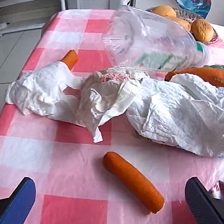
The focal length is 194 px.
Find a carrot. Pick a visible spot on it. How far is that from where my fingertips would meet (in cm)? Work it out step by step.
Where the fingertips would meet: at (108, 176), depth ~ 13.1 cm
Carrot: at (133, 181), depth ~ 15.4 cm
Forward = object depth - fingertip depth = 15.4 - 13.1 = 2.3 cm
Right of the fingertips ~ 2.1 cm
Down from the fingertips ~ 1.0 cm
Total distance = sqrt(forward**2 + right**2 + down**2) = sqrt(2.3**2 + 2.1**2 + 1.0**2) = 3.3 cm
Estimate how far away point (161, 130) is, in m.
0.160
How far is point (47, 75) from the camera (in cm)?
21.5
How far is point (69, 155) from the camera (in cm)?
18.2
